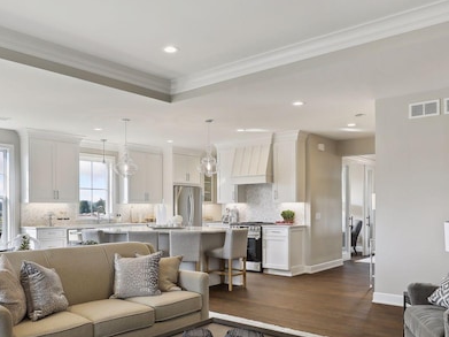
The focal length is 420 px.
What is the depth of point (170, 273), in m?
3.949
